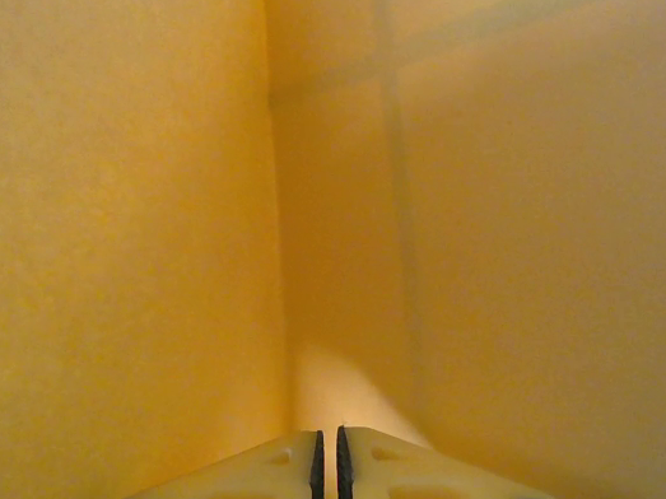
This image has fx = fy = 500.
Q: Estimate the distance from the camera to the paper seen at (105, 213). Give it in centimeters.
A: 7
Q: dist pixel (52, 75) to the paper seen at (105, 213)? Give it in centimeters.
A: 2
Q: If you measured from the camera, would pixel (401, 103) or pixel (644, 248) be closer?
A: pixel (644, 248)
